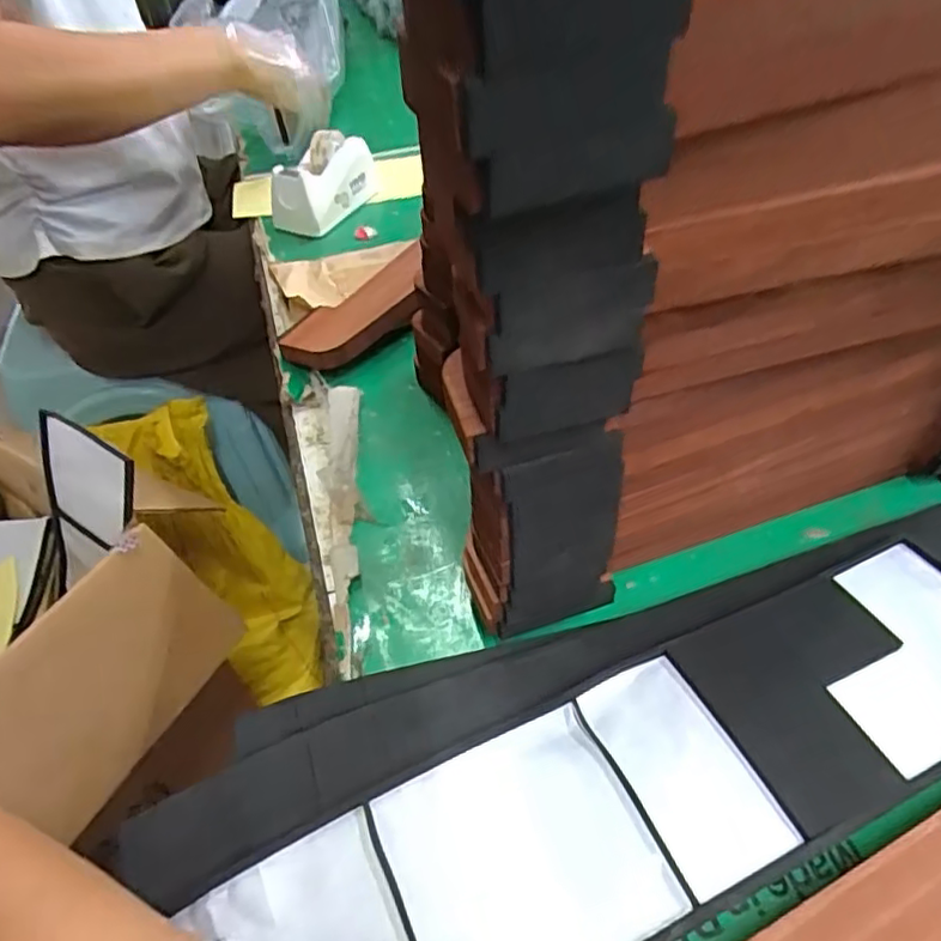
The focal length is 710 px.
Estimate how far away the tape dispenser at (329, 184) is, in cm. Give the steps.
Edge pixels: (321, 130), (320, 238)
Real span ≈ 10.8 cm
Span in pixels = √((321 - 320)² + (238 - 130)²) = 108 px
Depth = focal length × real span / span in pixels = 710 × 10.8 / 108 = 71.0 cm
